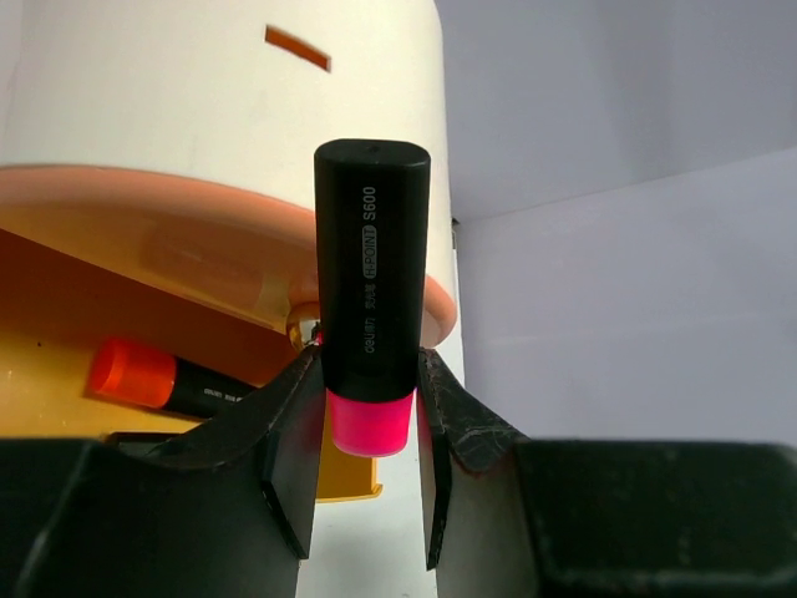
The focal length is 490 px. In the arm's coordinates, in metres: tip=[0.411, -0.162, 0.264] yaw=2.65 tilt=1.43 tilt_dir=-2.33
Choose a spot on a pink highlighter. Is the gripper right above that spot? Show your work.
Pink highlighter: at (370, 274)
Going straight down, the gripper lands at: (86, 401)
Offset right in the image ≈ -0.035 m (as if seen from straight overhead; perspective puts the point's pixel right of the landing spot)
Offset up in the image ≈ 0.008 m
Image right, in the arm's axes = (cos(yaw), sin(yaw)) = (cos(2.65), sin(2.65)) = (-0.882, 0.472)
Image up, in the arm's axes = (-sin(yaw), cos(yaw)) = (-0.472, -0.882)
Move = offset right × image right + offset up × image up = -0.035 × (-0.882, 0.472) + 0.008 × (-0.472, -0.882) = (0.027, -0.024) m
New position = tip + move = (0.411, -0.162) + (0.027, -0.024) = (0.438, -0.186) m
Length of the move = √(0.027² + (-0.024)²) = 0.036 m
Lined up (within 0.02 m)? 0.036 ≥ 0.02, so no
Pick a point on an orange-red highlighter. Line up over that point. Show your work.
Orange-red highlighter: at (162, 378)
Going straight down, the gripper lands at: (86, 401)
Offset right in the image ≈ 0.025 m
Offset up in the image ≈ 0.013 m
Image right, in the arm's axes = (cos(yaw), sin(yaw)) = (cos(2.65), sin(2.65)) = (-0.882, 0.472)
Image up, in the arm's axes = (-sin(yaw), cos(yaw)) = (-0.472, -0.882)
Move = offset right × image right + offset up × image up = 0.025 × (-0.882, 0.472) + 0.013 × (-0.472, -0.882) = (-0.028, 0.000) m
New position = tip + move = (0.411, -0.162) + (-0.028, 0.000) = (0.383, -0.162) m
Length of the move = √((-0.028)² + 0.000²) = 0.028 m
Already lined up (within 0.02 m)? 0.028 ≥ 0.02, so no
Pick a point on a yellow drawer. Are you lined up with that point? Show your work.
Yellow drawer: at (50, 293)
Going straight down, the gripper lands at: (86, 401)
Offset right in the image ≈ -0.028 m
Offset up in the image ≈ 0.042 m
Image right, in the arm's axes = (cos(yaw), sin(yaw)) = (cos(2.65), sin(2.65)) = (-0.882, 0.472)
Image up, in the arm's axes = (-sin(yaw), cos(yaw)) = (-0.472, -0.882)
Move = offset right × image right + offset up × image up = -0.028 × (-0.882, 0.472) + 0.042 × (-0.472, -0.882) = (0.005, -0.050) m
New position = tip + move = (0.411, -0.162) + (0.005, -0.050) = (0.416, -0.212) m
Length of the move = √(0.005² + (-0.050)²) = 0.050 m
Lined up (within 0.02 m)? 0.050 ≥ 0.02, so no
